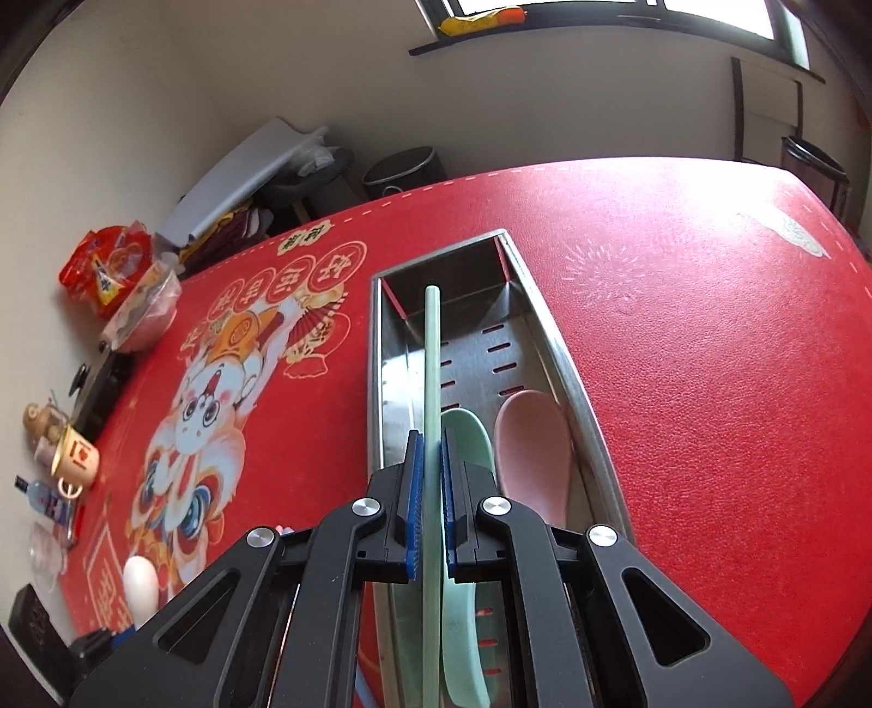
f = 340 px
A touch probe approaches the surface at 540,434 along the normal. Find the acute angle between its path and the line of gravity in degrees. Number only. 23
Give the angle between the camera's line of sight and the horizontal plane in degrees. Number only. 48
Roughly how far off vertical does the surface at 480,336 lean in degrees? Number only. 88
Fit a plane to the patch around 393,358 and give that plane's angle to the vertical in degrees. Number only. 7
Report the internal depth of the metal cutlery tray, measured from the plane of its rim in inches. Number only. 1.6
